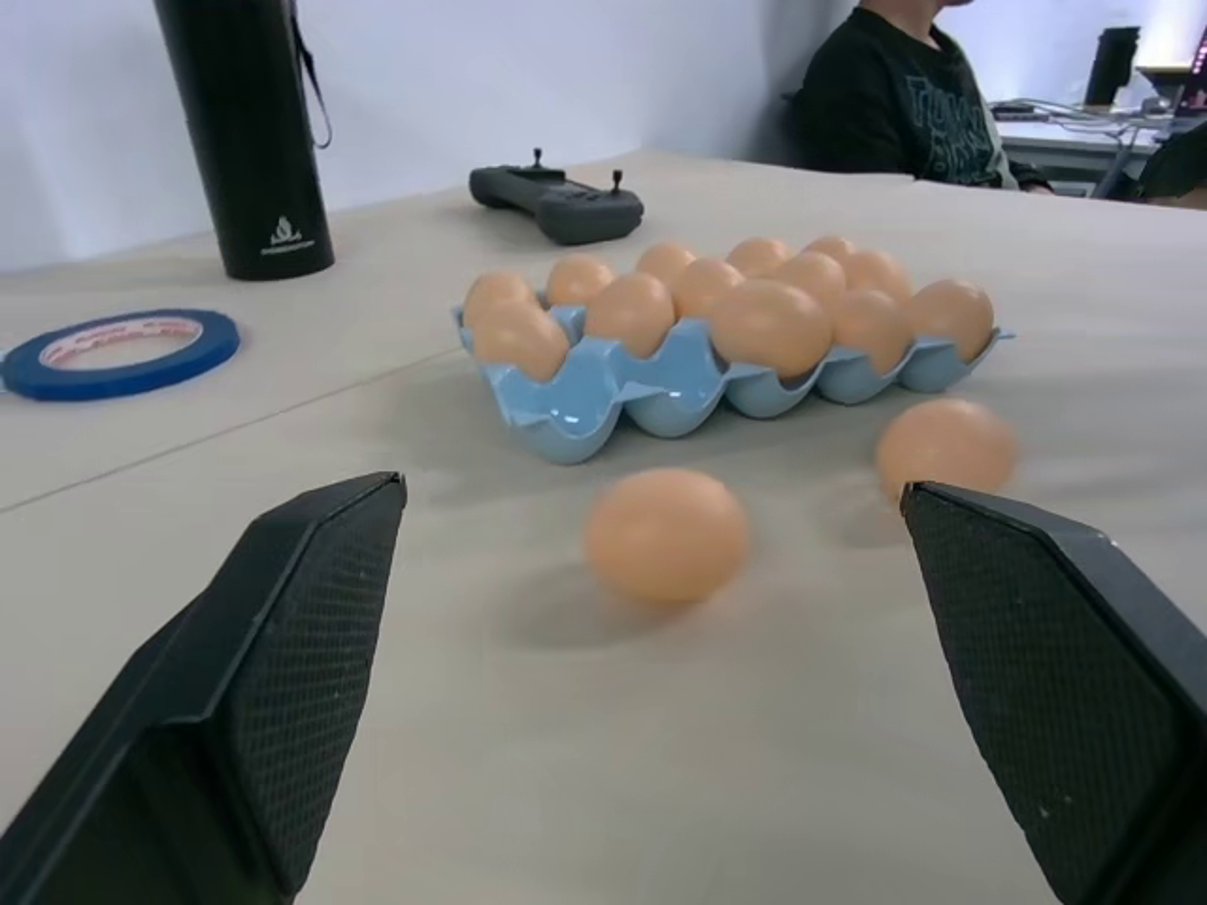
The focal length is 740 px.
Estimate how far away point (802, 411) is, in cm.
34.0
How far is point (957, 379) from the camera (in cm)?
34.4
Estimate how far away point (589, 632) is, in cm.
21.4
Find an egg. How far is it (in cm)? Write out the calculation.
Position in the image: (764, 321)
Edge pixels: (710, 307), (829, 346)
Apparent size = √((829 − 710)² + (346 − 307)²) = 125 px
True size ≈ 5.2 cm
Depth = focal length × true size ÷ apparent size = 740 × 5.2 ÷ 125 = 30.8 cm
